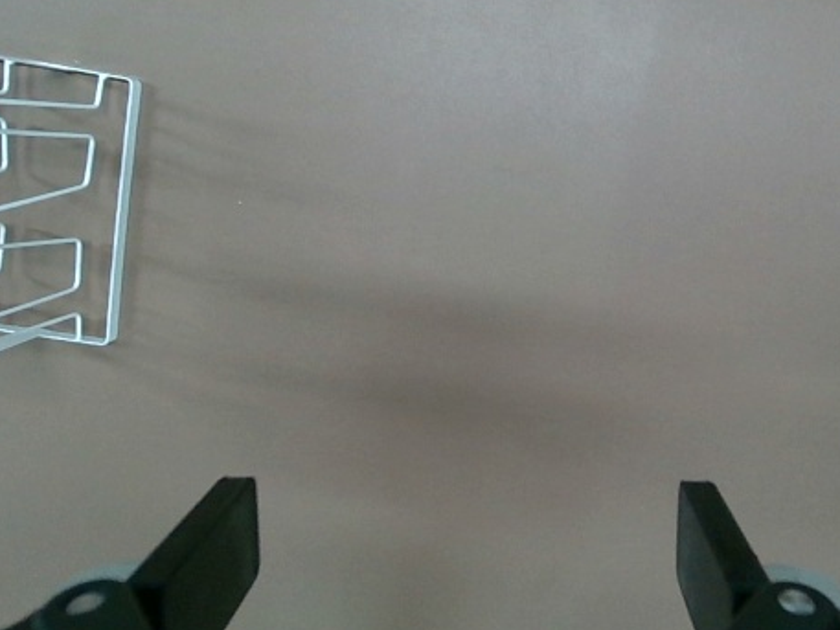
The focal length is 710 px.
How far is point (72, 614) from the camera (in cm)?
10.0
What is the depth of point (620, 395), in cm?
60.9
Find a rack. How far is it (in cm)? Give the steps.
Location: (35, 217)
Opposite edges: (32, 61), (32, 338)
Apparent size = 338 - 61 = 277 px
Actual size: about 23.2 cm
Distance = focal length * actual size / apparent size = 710 * 23.2 / 277 = 59.5 cm
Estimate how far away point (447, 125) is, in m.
0.585
